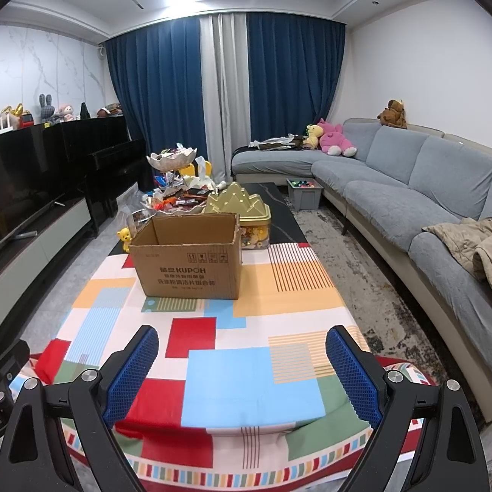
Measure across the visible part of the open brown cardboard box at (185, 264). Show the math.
Real size ≈ 20.8 cm
Endpoints: (185, 214), (185, 298)
Size in the image = 298 - 214 = 84 px
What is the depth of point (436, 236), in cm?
68.9
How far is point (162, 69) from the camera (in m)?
1.97
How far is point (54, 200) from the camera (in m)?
1.45
